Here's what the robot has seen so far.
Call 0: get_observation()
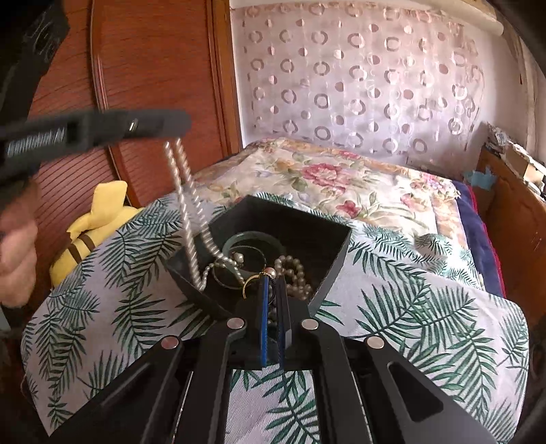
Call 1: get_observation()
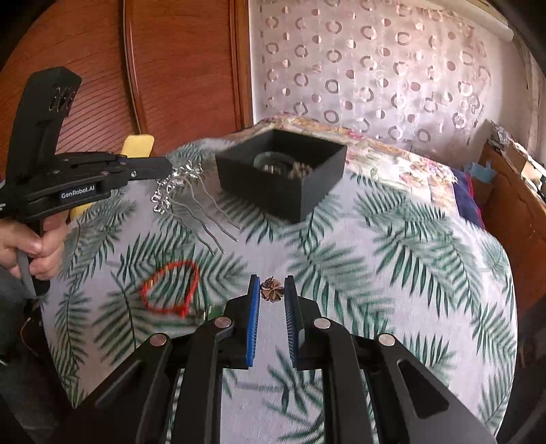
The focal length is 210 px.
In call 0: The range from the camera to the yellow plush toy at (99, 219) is 45cm.
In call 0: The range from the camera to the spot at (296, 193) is 86cm.
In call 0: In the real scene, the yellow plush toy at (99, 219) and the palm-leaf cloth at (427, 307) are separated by 73cm, point to point.
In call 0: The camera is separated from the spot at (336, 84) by 146cm.
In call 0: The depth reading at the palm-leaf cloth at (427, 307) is 17cm.
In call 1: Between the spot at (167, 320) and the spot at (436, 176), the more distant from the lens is the spot at (436, 176).
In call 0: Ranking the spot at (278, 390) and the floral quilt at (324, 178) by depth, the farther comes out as the floral quilt at (324, 178).
